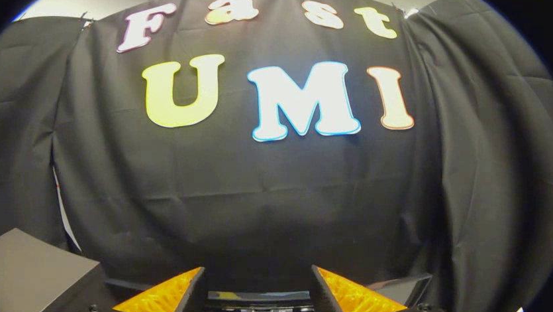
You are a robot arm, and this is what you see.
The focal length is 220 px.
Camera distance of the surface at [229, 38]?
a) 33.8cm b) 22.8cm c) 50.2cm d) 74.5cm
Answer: d
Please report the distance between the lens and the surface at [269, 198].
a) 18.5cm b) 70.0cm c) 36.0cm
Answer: b
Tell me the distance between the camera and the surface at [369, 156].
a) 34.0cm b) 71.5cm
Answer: b
